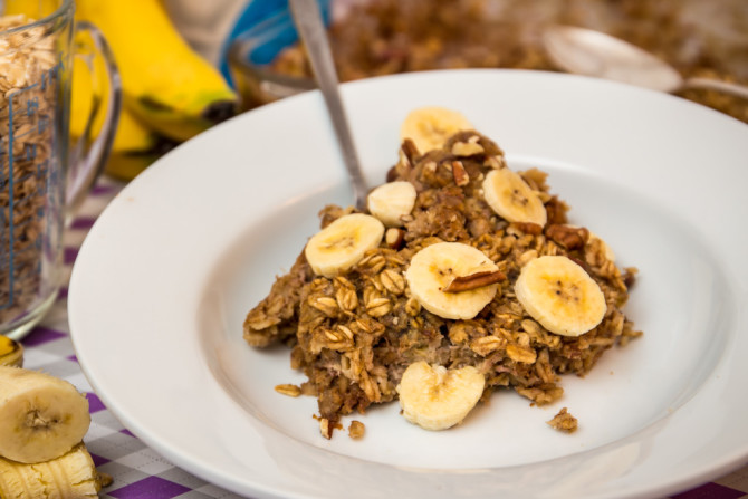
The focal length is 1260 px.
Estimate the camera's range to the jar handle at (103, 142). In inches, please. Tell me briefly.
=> 19.5 inches, roughly.
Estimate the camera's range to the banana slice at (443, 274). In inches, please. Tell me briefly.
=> 15.9 inches, roughly.
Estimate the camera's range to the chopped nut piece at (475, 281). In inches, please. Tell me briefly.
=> 15.7 inches, roughly.
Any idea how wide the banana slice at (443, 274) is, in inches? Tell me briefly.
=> Something like 1.1 inches.
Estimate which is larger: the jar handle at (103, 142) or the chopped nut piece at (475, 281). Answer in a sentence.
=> bigger is the jar handle
